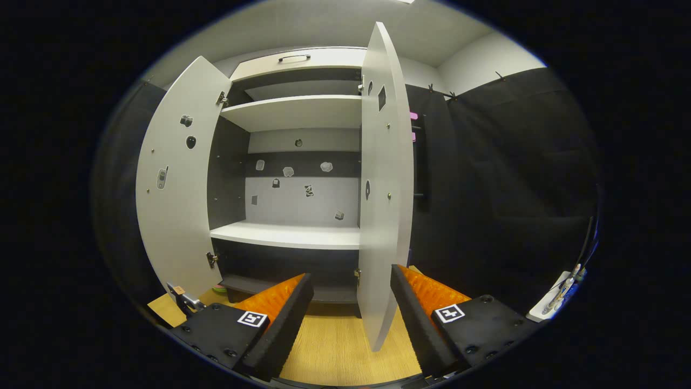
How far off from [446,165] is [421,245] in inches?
23.33

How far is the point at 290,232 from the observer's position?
0.57m

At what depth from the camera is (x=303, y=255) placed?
2.478 feet

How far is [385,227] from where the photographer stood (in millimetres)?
240

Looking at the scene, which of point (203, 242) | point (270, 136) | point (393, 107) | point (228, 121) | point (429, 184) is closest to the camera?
point (393, 107)

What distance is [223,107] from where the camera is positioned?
16.29 inches

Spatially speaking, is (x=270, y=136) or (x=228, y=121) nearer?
(x=228, y=121)

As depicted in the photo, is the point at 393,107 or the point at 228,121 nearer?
the point at 393,107

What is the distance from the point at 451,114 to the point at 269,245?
1.44 metres

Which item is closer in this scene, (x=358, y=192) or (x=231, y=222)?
(x=231, y=222)

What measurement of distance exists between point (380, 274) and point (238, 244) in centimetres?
65.7

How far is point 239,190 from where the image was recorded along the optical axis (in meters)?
0.68

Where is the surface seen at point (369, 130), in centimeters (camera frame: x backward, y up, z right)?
(-34.9, 17.0, 5.0)

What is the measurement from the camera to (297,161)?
0.76 meters

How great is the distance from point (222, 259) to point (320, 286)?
0.39 metres

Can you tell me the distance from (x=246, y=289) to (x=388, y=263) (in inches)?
20.42

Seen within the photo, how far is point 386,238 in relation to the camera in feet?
0.76

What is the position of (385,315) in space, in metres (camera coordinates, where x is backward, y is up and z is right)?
(-0.199, -0.198, 0.059)

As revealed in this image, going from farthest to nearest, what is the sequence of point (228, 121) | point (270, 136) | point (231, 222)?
point (270, 136) > point (231, 222) > point (228, 121)

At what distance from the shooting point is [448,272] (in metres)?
0.97

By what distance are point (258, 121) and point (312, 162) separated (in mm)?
325

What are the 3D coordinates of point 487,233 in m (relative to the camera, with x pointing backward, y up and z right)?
(-0.742, -0.231, 0.825)

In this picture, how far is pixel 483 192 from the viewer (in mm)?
795
